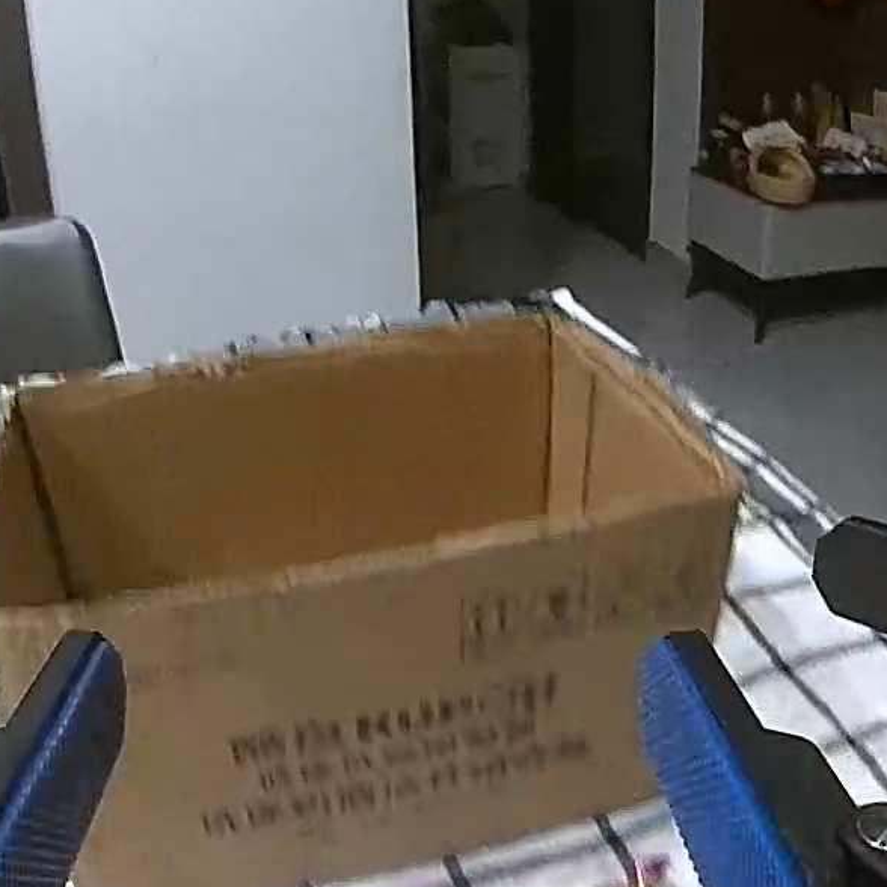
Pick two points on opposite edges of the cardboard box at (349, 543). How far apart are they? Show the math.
Real size ~ 20.2 cm
Edge pixels: (320, 348), (397, 866)
Apparent size = sqrt((397 - 320)**2 + (866 - 348)**2) = 524 px
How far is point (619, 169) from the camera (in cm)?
302.7
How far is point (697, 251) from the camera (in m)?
2.592
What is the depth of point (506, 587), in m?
0.254
